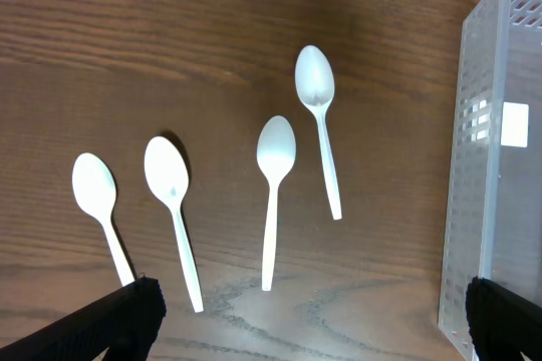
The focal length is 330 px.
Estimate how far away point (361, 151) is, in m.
0.326
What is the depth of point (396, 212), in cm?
32.6
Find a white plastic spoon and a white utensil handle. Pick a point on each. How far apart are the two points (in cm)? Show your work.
White plastic spoon: pixel (166, 171), depth ≈ 30.5 cm
White utensil handle: pixel (191, 276), depth ≈ 30.9 cm
Offset in the image plane ≈ 10.2 cm
Depth offset = 30.9 − 30.5 = 0.4 cm
Total distance = √(offset in the image plane² + depth offset²) = √(10.2² + 0.4²) = 10.2 cm
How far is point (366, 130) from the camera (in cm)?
32.7
